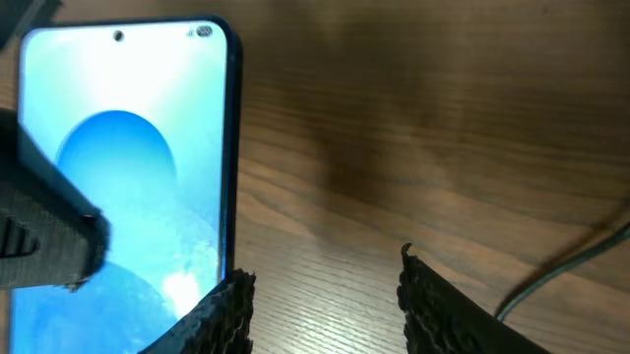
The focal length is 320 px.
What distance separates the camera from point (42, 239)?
3.56 inches

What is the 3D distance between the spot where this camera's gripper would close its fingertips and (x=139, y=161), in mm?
67

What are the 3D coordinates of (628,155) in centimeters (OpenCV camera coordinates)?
(16.8, -1.0, 16.9)

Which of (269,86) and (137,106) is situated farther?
(269,86)

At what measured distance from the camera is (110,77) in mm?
103

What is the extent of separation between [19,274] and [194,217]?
1.99 inches

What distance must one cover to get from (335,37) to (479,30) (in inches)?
3.84

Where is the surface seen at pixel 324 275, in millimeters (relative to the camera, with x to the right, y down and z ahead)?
(9, 70, 222)

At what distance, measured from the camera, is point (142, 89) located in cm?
10.1

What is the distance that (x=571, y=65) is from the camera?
0.597 ft

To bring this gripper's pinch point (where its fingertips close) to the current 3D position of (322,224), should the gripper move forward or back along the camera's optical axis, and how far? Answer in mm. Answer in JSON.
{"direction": "forward", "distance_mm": 132}

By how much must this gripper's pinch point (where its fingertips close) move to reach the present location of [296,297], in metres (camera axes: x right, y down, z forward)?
(-0.011, 0.052, 0.133)

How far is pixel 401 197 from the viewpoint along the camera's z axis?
0.686 ft

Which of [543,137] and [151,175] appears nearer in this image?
[151,175]

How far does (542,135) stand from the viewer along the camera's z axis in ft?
0.603

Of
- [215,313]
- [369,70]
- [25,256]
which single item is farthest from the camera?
[369,70]

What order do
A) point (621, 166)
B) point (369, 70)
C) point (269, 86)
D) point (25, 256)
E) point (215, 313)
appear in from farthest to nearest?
1. point (269, 86)
2. point (369, 70)
3. point (621, 166)
4. point (25, 256)
5. point (215, 313)

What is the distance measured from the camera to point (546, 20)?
189mm

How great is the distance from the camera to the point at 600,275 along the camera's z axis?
16.7 cm

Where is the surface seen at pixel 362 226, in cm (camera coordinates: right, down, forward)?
(3.4, 3.5, 21.6)

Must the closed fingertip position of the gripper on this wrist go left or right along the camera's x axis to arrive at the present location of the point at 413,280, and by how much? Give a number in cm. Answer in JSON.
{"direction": "right", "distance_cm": 2.6}

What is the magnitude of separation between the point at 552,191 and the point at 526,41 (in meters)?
0.091

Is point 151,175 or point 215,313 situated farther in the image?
point 151,175

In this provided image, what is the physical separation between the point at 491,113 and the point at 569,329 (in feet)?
0.415

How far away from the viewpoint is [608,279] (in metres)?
0.166

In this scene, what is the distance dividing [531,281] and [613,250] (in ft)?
0.139

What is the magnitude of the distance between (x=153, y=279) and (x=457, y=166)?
176mm
